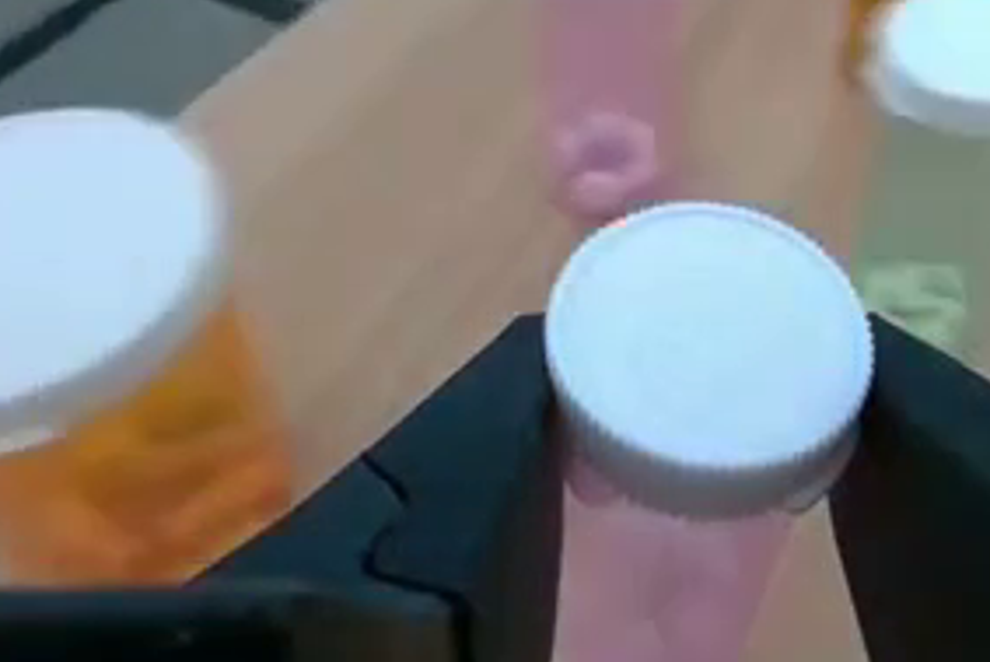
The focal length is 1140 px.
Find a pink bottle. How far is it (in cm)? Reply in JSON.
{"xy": [704, 316], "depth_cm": 9.2}
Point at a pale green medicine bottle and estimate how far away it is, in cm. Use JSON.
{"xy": [977, 54], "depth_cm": 15.2}
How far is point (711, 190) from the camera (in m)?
0.220
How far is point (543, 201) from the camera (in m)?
0.220
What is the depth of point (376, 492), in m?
0.070
